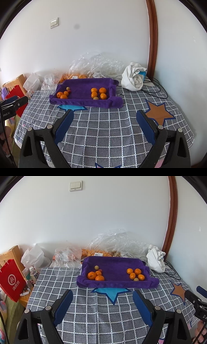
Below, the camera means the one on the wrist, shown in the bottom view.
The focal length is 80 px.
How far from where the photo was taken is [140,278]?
390mm

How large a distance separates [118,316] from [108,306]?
5.6cm

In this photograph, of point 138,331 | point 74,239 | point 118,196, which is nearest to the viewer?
point 138,331

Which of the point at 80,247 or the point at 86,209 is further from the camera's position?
the point at 80,247

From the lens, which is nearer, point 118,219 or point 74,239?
point 118,219

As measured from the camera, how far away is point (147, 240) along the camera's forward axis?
64.2 centimetres

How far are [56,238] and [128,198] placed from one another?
0.61 meters

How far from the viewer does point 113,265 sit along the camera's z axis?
1.659 feet

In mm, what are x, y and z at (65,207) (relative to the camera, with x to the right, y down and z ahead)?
(-263, -372, 463)

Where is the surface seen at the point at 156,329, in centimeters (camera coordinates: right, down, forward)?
(4.2, 5.2, 3.8)

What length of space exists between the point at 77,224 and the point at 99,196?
0.821 ft

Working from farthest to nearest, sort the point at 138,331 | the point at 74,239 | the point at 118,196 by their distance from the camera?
the point at 74,239
the point at 118,196
the point at 138,331

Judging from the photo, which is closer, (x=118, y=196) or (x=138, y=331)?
(x=138, y=331)

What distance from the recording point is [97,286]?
35.5 centimetres

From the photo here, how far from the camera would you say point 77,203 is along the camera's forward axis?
18.08 inches

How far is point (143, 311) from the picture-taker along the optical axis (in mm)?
71

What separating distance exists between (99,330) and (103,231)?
57.5 centimetres

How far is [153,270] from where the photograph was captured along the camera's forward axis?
18.19 inches

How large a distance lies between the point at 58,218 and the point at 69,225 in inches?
4.40

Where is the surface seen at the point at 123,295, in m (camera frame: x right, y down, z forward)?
(0.086, 0.151, 0.326)

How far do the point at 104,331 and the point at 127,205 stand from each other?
0.71m

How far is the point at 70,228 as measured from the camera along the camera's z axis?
546 mm

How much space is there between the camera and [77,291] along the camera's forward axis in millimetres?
325
